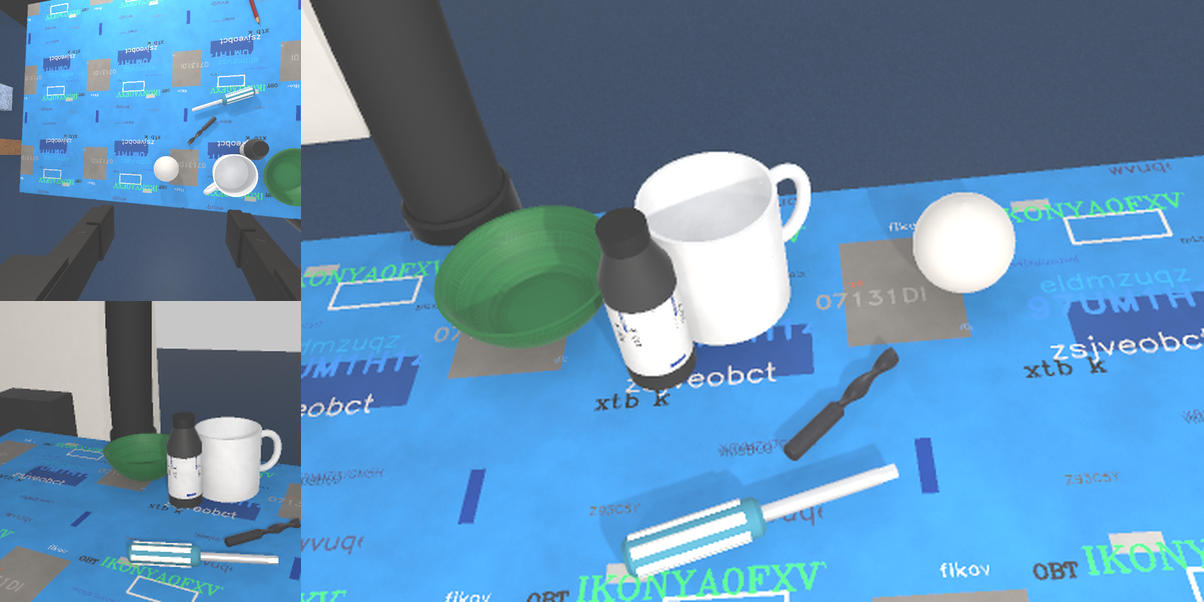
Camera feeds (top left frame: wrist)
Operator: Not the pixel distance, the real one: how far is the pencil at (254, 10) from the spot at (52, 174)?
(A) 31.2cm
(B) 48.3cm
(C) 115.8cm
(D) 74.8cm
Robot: D
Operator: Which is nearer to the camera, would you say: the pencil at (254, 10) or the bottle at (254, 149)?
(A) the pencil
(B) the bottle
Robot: B
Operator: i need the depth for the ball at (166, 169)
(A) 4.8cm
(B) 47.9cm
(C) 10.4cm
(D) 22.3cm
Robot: B
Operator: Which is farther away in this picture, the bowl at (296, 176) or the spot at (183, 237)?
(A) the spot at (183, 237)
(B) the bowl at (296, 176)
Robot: A
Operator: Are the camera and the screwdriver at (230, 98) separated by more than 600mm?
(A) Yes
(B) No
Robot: B
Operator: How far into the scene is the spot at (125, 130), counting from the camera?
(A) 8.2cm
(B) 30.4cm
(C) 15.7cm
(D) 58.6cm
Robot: D
